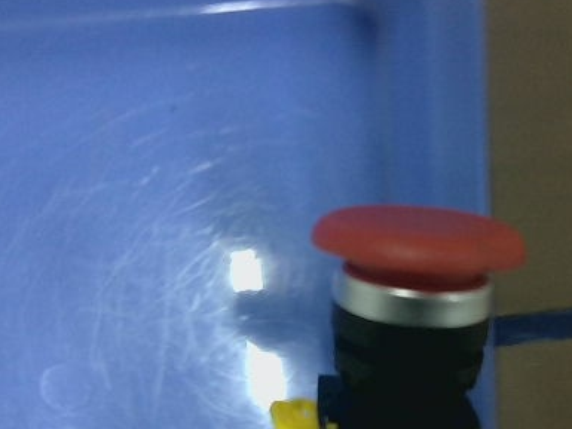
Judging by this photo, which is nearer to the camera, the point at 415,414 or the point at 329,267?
the point at 415,414

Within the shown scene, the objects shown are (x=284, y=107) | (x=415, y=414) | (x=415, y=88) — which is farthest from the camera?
(x=284, y=107)

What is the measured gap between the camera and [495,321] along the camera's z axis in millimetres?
217

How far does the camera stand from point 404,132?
8.01 inches

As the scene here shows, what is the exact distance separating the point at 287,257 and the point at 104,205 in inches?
2.35

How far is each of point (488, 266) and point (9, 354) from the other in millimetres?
166

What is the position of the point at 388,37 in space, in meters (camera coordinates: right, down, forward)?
(0.031, -0.052, 0.207)

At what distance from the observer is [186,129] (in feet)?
0.72

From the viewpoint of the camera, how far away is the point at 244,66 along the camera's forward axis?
21.5 cm

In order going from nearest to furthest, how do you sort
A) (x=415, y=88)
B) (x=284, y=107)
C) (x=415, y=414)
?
(x=415, y=414)
(x=415, y=88)
(x=284, y=107)

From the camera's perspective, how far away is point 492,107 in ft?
0.70

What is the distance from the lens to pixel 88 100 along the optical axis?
0.22 metres

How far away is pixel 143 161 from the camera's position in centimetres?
22.0

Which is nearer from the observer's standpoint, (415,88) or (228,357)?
(415,88)

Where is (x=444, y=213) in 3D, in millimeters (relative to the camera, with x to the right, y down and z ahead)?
(33, 0, 141)

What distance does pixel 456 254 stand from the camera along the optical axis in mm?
125

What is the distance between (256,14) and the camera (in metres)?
0.21

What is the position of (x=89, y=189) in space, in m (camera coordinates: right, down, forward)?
(-0.061, -0.008, 0.222)

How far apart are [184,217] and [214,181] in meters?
0.01

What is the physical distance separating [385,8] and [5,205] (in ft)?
0.43

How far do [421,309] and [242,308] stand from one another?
0.338 feet

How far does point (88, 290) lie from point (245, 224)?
0.06 metres
